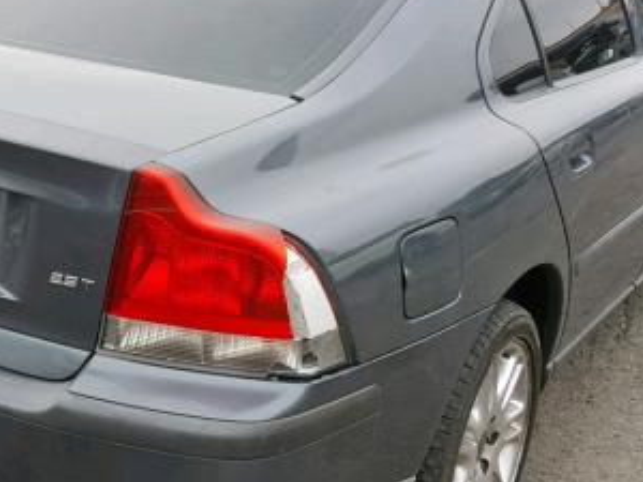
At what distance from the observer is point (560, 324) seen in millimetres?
3524

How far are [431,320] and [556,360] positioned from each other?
3.15 feet

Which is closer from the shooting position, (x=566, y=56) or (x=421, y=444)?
(x=421, y=444)

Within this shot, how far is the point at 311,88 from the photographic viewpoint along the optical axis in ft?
8.99

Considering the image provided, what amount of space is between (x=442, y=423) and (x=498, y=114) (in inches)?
27.6

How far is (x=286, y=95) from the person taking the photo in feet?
8.92

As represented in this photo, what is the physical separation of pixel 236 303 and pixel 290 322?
0.10 m

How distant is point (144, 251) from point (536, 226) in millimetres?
1099

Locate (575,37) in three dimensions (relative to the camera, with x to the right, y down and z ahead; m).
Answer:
(0.65, -0.53, 3.65)

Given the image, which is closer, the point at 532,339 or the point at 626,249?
the point at 532,339

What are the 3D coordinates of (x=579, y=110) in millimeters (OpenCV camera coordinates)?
(633, -323, 3484)

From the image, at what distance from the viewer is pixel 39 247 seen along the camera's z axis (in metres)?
2.44

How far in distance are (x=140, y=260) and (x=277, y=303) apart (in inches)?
9.8

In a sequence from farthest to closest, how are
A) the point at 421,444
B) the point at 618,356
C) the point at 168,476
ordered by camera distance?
1. the point at 618,356
2. the point at 421,444
3. the point at 168,476

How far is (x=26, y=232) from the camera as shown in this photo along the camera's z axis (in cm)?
245

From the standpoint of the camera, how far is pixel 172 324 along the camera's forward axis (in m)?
2.42

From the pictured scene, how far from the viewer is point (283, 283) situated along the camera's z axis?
7.89 ft

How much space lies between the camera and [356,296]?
252 cm

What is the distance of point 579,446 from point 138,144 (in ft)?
6.79

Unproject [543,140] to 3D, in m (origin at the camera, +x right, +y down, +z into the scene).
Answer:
(0.50, -0.23, 3.22)

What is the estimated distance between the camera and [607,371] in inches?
181

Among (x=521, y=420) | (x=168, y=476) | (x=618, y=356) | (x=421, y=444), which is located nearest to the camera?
(x=168, y=476)

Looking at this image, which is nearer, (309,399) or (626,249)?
(309,399)
